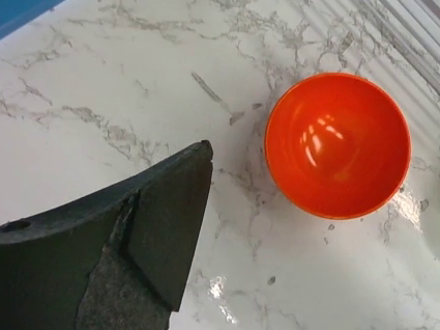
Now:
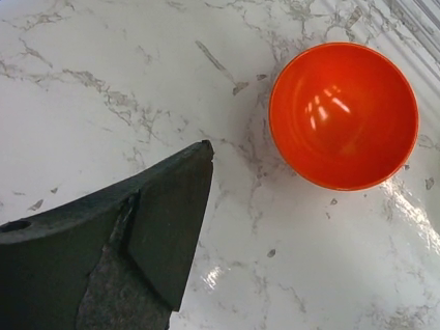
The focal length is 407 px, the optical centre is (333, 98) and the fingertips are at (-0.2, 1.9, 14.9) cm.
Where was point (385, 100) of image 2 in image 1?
[378, 127]
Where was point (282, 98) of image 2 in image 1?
[277, 127]
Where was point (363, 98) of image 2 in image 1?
[356, 125]
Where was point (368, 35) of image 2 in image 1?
[360, 60]
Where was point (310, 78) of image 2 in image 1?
[303, 108]
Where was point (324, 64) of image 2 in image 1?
[317, 94]
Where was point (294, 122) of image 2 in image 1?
[290, 151]
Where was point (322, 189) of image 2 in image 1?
[318, 218]
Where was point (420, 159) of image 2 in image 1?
[415, 181]
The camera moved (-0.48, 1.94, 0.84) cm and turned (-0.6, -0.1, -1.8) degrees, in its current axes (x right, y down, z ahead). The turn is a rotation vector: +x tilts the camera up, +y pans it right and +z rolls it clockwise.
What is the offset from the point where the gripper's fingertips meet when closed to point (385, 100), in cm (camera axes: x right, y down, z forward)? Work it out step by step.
Same point in image 1: (378, 127)
Lens distortion: small
Without the rotation = (378, 127) rotated by (0.6, 0.1, 1.8) degrees = (378, 124)
Parallax in y = 124 - 100 = 24 px
Pixels from centre = 124 - 98 = 26 px
Depth = (focal length * move down - pixels from centre * move ahead) / parallax = (407 * 1.94 - 26 * 0.84) / 24 = (789.58 - 21.84) / 24 = 767.74 / 24 = 32.0 cm
Right of the camera = (x - centre x) * depth / focal length = (385 - 333) * 32.0 / 407 = 4.1 cm
Down from the camera = (y - centre y) * depth / focal length = (100 - 98) * 32.0 / 407 = 0.2 cm
Offset = (right, down, depth) - fingertips = (4.1, 0.2, 32.0) - (-0.2, 1.9, 14.9) = (4.3, -1.7, 17.1) cm
Between the fingers? no
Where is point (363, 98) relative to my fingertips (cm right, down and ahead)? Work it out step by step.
Same point in image 1: (356, 125)
Lens distortion: small
Without the rotation = (356, 125) rotated by (0.6, 0.1, 1.8) degrees = (356, 121)
Parallax in y = 121 - 98 = 23 px
Pixels from centre = 121 - 98 = 23 px
Depth = (focal length * move down - pixels from centre * move ahead) / parallax = (407 * 1.94 - 23 * 0.84) / 23 = (789.58 - 19.32) / 23 = 770.26 / 23 = 33.5 cm
Right of the camera = (x - centre x) * depth / focal length = (363 - 333) * 33.5 / 407 = 2.5 cm
Down from the camera = (y - centre y) * depth / focal length = (98 - 98) * 33.5 / 407 = 0.0 cm
Offset = (right, down, depth) - fingertips = (2.5, 0.0, 33.5) - (-0.2, 1.9, 14.9) = (2.7, -1.9, 18.6) cm
Between the fingers? no
